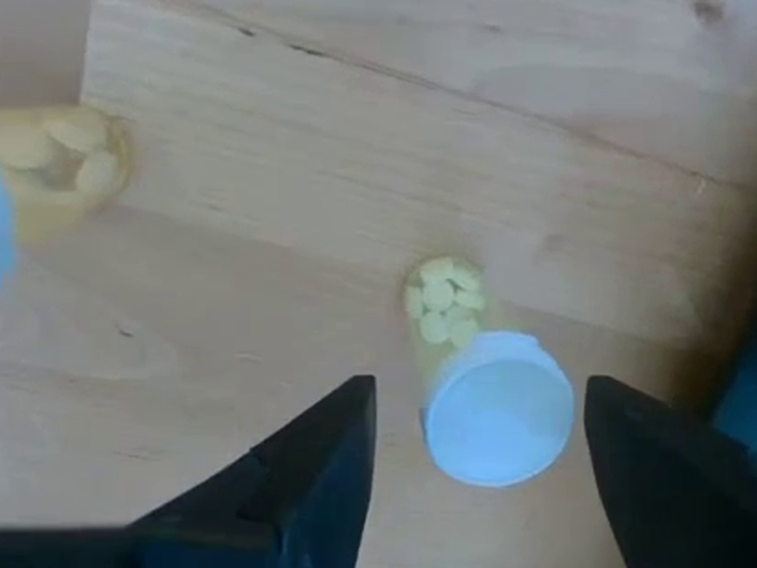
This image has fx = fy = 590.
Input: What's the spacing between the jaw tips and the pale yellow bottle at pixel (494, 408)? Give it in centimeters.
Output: 1.4 cm.
